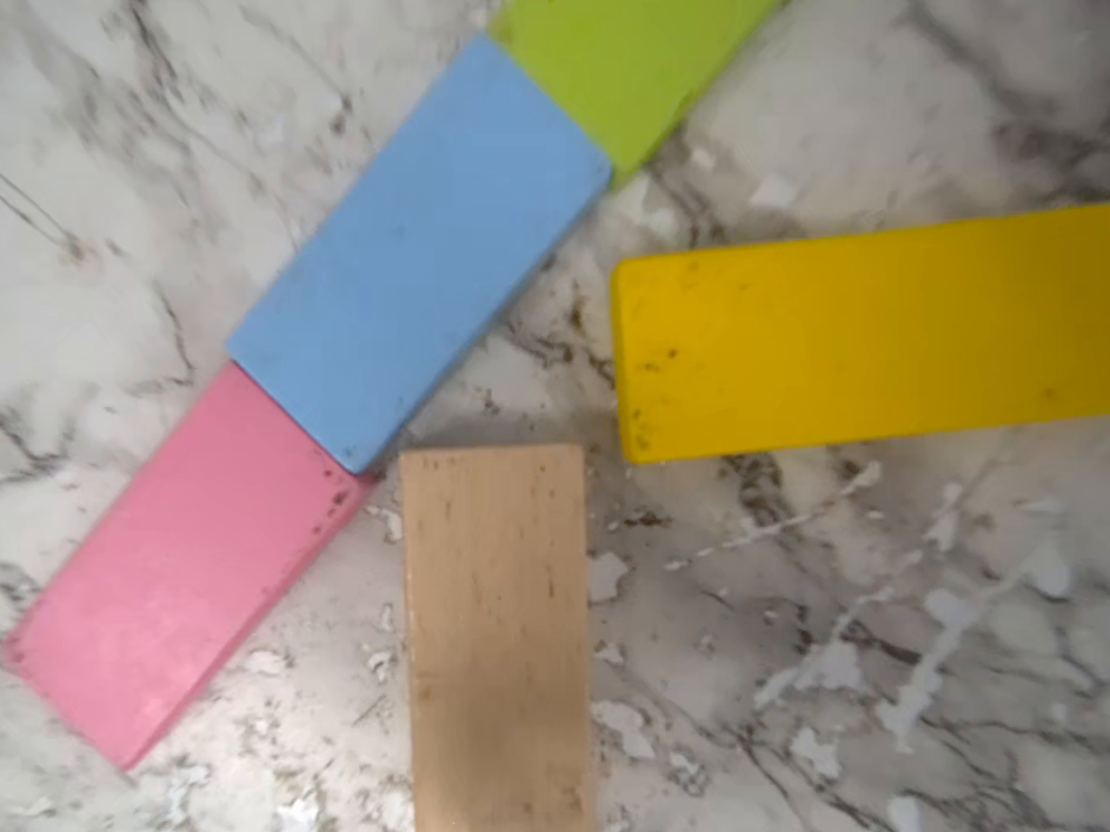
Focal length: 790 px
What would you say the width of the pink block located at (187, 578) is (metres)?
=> 0.029 metres
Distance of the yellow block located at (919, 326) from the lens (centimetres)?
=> 12.1 centimetres
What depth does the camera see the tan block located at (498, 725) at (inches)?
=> 5.0 inches
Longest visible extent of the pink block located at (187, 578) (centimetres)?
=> 5.9 centimetres
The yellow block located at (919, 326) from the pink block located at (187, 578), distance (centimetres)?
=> 11.9 centimetres
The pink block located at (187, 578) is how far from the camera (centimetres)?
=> 12.6 centimetres
